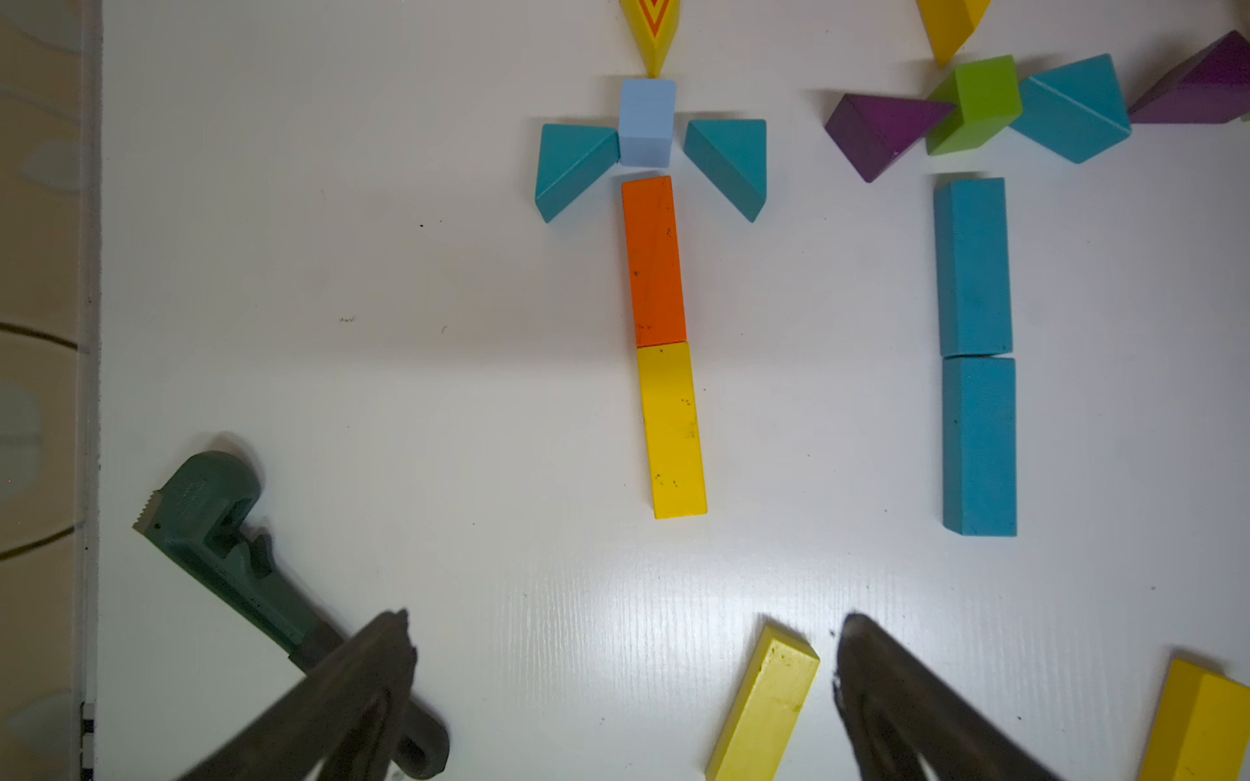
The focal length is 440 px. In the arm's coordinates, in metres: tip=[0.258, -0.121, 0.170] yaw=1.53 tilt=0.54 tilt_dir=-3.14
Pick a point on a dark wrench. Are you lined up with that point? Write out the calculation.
Dark wrench: at (216, 541)
Where the gripper would land: (631, 502)
Error right in the picture ~ -0.240 m
Error up in the picture ~ -0.020 m
Picture right, in the arm's axes = (cos(yaw), sin(yaw)) = (cos(1.53), sin(1.53)) = (0.041, 0.999)
Picture up, in the arm's axes = (-sin(yaw), cos(yaw)) = (-0.999, 0.041)
Move = error right * picture right + error up * picture up = -0.240 * (0.041, 0.999) + (-0.020) * (-0.999, 0.041) = (0.010, -0.241) m
Target = tip + move = (0.258, -0.121) + (0.010, -0.241) = (0.268, -0.362) m
Length of the move = sqrt(0.010**2 + (-0.241)**2) = 0.241 m
Lined up (within 0.02 m)? 0.241 >= 0.02, so no
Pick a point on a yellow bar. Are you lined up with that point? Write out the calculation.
Yellow bar: at (672, 429)
Where the gripper would land: (631, 502)
Error right in the picture ~ 0.023 m
Error up in the picture ~ 0.040 m
Picture right, in the arm's axes = (cos(yaw), sin(yaw)) = (cos(1.53), sin(1.53)) = (0.041, 0.999)
Picture up, in the arm's axes = (-sin(yaw), cos(yaw)) = (-0.999, 0.041)
Move = error right * picture right + error up * picture up = 0.023 * (0.041, 0.999) + 0.040 * (-0.999, 0.041) = (-0.039, 0.025) m
Target = tip + move = (0.258, -0.121) + (-0.039, 0.025) = (0.219, -0.096) m
Length of the move = sqrt((-0.039)**2 + 0.025**2) = 0.046 m
Lined up (within 0.02 m)? 0.046 >= 0.02, so no
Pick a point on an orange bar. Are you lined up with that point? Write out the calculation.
Orange bar: at (652, 260)
Where the gripper would land: (631, 502)
Error right in the picture ~ 0.013 m
Error up in the picture ~ 0.129 m
Picture right, in the arm's axes = (cos(yaw), sin(yaw)) = (cos(1.53), sin(1.53)) = (0.041, 0.999)
Picture up, in the arm's axes = (-sin(yaw), cos(yaw)) = (-0.999, 0.041)
Move = error right * picture right + error up * picture up = 0.013 * (0.041, 0.999) + 0.129 * (-0.999, 0.041) = (-0.128, 0.018) m
Target = tip + move = (0.258, -0.121) + (-0.128, 0.018) = (0.130, -0.103) m
Length of the move = sqrt((-0.128)**2 + 0.018**2) = 0.129 m
Lined up (within 0.02 m)? 0.129 >= 0.02, so no
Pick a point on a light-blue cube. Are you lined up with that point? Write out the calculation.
Light-blue cube: at (647, 122)
Where the gripper would land: (631, 502)
Error right in the picture ~ 0.010 m
Error up in the picture ~ 0.194 m
Picture right, in the arm's axes = (cos(yaw), sin(yaw)) = (cos(1.53), sin(1.53)) = (0.041, 0.999)
Picture up, in the arm's axes = (-sin(yaw), cos(yaw)) = (-0.999, 0.041)
Move = error right * picture right + error up * picture up = 0.010 * (0.041, 0.999) + 0.194 * (-0.999, 0.041) = (-0.193, 0.018) m
Target = tip + move = (0.258, -0.121) + (-0.193, 0.018) = (0.065, -0.103) m
Length of the move = sqrt((-0.193)**2 + 0.018**2) = 0.194 m
Lined up (within 0.02 m)? 0.194 >= 0.02, so no
